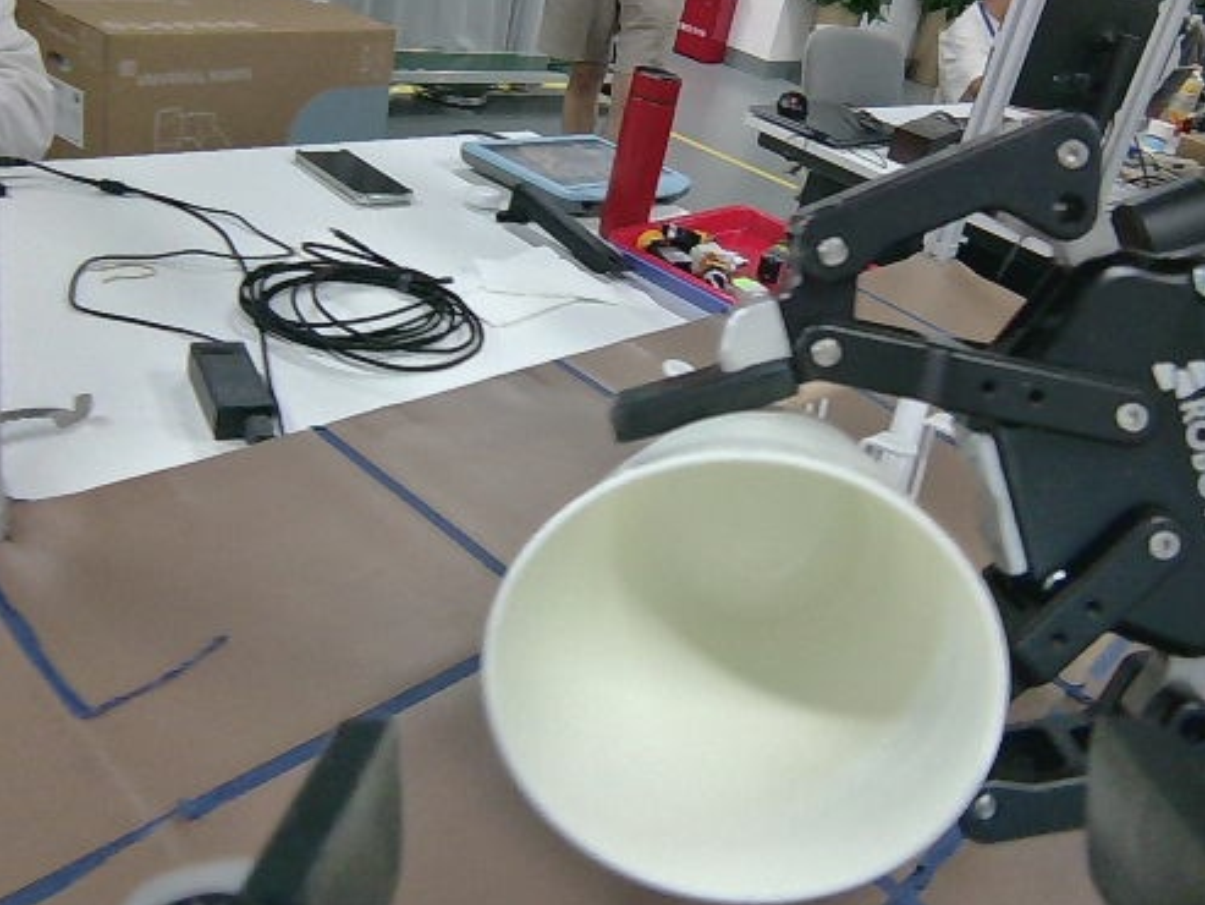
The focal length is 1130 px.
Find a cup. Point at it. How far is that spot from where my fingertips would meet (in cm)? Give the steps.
Where the fingertips would meet: pixel (756, 739), depth ≈ 16.0 cm
Cup: pixel (746, 664), depth ≈ 23.7 cm
Forward = object depth − fingertip depth = 23.7 − 16.0 = 7.7 cm
Right of the fingertips ≈ 0.4 cm
Down from the fingertips ≈ 1.2 cm
Total distance = √(forward² + right² + down²) = √(7.7² + 0.4² + 1.2²) = 7.8 cm
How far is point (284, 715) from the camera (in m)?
0.56
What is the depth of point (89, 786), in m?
0.49
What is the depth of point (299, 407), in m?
0.94
